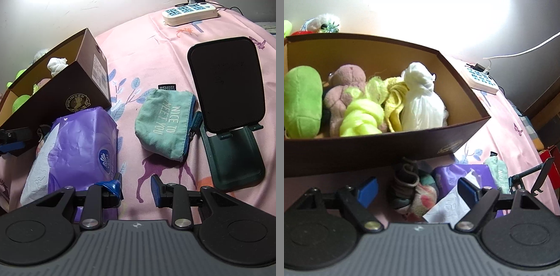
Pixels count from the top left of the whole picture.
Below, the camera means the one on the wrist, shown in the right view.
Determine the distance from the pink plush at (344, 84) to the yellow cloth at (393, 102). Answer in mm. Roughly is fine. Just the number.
90

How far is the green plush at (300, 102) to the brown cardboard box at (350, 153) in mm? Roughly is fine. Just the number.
111

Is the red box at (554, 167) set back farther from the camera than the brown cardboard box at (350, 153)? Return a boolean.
true

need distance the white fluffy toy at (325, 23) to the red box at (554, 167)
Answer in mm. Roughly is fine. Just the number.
999

